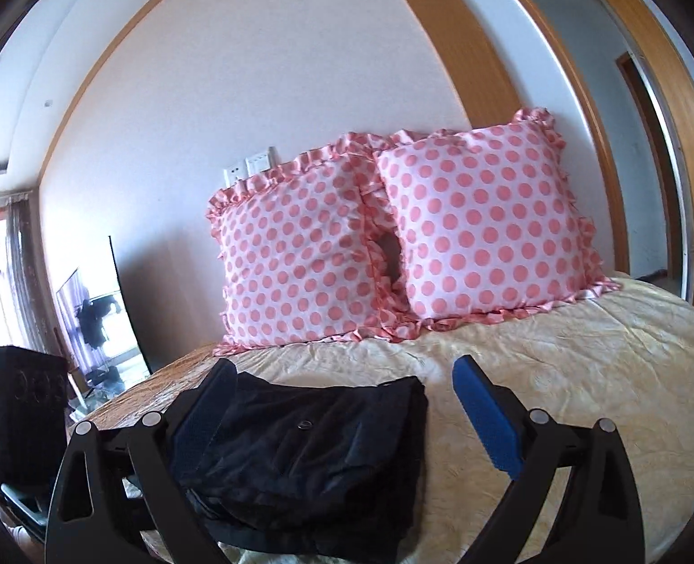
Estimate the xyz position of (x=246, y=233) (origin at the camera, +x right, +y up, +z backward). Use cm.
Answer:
(-25.6, 12.4, -67.7)

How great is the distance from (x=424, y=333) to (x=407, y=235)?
19.6 centimetres

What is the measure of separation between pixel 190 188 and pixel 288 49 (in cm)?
55.6

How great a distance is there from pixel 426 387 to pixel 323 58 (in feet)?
2.729

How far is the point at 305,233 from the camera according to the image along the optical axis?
2.042 feet

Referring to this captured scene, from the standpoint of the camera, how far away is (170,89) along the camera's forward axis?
756 millimetres

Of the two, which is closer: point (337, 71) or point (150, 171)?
point (337, 71)

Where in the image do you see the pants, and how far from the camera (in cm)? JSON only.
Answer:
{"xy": [309, 457], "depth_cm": 22.5}

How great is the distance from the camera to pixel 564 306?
401mm

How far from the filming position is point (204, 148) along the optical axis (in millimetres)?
764

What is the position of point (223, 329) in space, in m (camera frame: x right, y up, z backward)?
(-0.411, -0.157, -0.869)

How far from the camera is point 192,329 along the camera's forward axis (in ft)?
3.022

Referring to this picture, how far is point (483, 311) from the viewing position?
1.579 ft

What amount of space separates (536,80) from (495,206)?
46.7cm

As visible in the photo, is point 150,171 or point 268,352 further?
point 150,171

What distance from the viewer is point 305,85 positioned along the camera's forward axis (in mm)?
641

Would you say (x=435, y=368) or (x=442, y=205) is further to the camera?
(x=442, y=205)

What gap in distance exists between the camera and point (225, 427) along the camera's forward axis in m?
0.306
